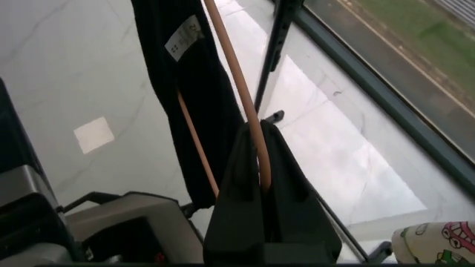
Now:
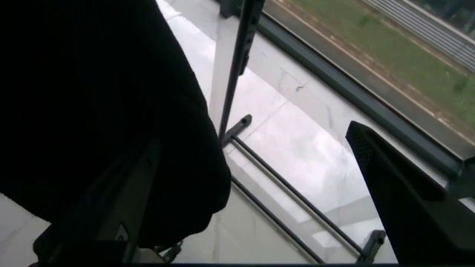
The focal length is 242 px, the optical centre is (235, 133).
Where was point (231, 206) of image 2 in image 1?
hidden
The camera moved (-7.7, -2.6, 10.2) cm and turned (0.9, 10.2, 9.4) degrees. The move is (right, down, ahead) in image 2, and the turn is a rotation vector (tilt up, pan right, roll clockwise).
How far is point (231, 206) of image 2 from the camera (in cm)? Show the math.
Match in image 1: hidden, so can't triangulate
Estimated depth ≈ 100.5 cm
